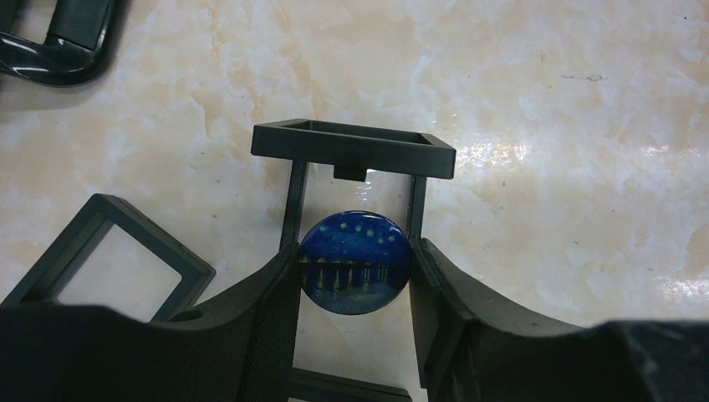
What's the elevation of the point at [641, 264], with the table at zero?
0 millimetres
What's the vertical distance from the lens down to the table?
193 millimetres
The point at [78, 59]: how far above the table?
18 millimetres
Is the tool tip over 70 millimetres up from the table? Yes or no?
No
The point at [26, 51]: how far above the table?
29 millimetres
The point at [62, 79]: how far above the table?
18 millimetres
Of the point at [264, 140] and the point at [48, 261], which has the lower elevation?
The point at [48, 261]
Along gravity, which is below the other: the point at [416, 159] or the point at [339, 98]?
The point at [339, 98]
